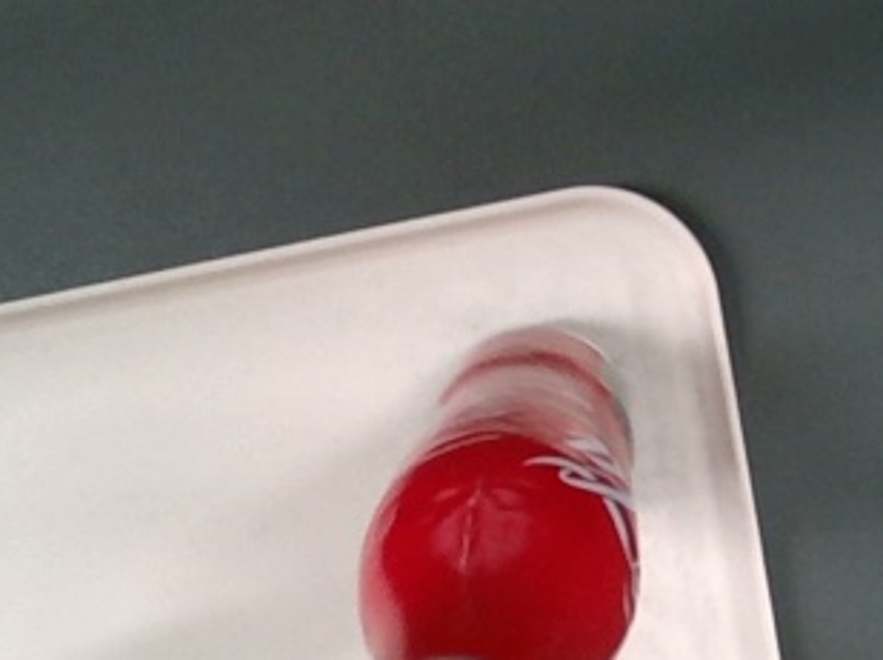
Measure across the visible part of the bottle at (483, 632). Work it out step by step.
Real span ≈ 3.9 cm
Edge pixels: (364, 620), (617, 647)
Span in the image = √((617 - 364)² + (647 - 620)²) = 254 px
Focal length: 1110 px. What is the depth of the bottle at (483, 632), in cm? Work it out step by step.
Distance = focal length × real span / span in the image = 1110 × 3.9 / 254 = 17.0 cm
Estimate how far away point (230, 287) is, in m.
0.32
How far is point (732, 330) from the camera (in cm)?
30.9
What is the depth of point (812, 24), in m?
0.29
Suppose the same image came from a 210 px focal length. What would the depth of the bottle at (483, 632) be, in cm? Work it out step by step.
Distance = focal length × real span / span in the image = 210 × 3.9 / 254 = 3.2 cm
